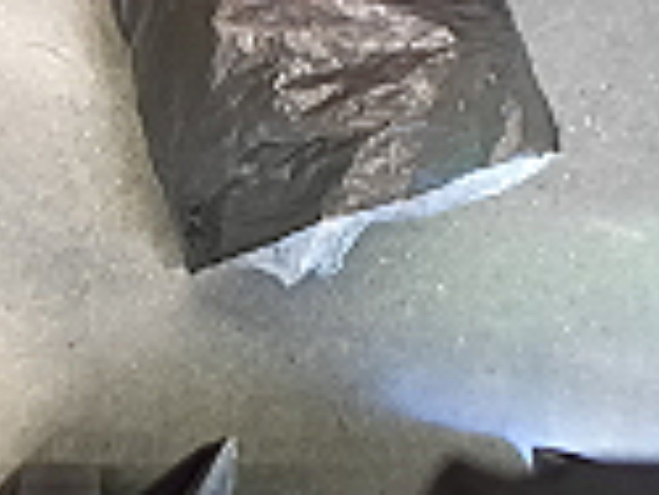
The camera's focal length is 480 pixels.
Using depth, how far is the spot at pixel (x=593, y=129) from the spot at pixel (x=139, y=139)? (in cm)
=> About 62.6cm apart.
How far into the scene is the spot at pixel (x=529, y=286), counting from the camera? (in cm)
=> I'd say 65.3cm.
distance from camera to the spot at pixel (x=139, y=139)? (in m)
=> The camera is 0.401m from the spot at pixel (x=139, y=139).
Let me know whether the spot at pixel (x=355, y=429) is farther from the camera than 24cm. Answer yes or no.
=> Yes.
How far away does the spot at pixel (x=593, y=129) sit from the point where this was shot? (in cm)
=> 70.9cm or so.
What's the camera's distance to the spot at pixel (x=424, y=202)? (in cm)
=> It's about 28.9cm away.
